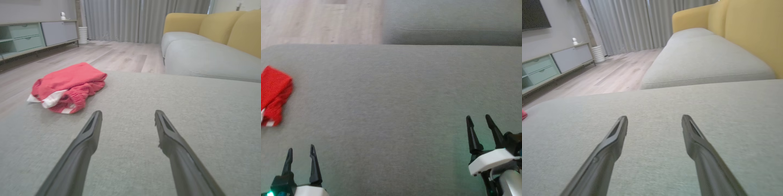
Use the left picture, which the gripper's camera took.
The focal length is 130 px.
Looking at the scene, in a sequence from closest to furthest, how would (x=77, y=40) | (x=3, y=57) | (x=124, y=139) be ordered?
(x=124, y=139) → (x=3, y=57) → (x=77, y=40)

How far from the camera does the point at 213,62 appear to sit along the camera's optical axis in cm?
65.4

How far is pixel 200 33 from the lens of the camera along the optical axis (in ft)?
7.721

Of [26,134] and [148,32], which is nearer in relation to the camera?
[26,134]

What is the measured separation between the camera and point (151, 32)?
132.76 inches

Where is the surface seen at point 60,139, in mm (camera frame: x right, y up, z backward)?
(-106, -63, -197)

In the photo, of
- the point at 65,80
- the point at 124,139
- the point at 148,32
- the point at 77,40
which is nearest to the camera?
the point at 124,139

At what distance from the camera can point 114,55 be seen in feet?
7.348

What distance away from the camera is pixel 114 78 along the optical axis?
394mm

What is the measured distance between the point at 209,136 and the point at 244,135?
57 millimetres

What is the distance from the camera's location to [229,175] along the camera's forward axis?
15.3cm

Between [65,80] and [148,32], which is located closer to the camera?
[65,80]

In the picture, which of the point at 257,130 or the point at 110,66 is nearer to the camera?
the point at 257,130

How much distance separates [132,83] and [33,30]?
2.011 m

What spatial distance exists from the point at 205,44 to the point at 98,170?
126.7 cm

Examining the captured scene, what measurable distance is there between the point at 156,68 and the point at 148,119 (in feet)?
5.037

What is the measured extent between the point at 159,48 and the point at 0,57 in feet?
8.454

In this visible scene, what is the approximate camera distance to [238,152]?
0.178 m

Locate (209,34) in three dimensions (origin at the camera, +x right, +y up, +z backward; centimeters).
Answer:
(110.3, 89.1, -188.9)

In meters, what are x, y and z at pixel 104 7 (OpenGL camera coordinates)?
(-0.624, 2.221, -3.299)

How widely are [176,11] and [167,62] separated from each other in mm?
2532

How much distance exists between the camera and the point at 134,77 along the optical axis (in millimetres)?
405

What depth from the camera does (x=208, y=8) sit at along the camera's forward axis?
2.943 meters
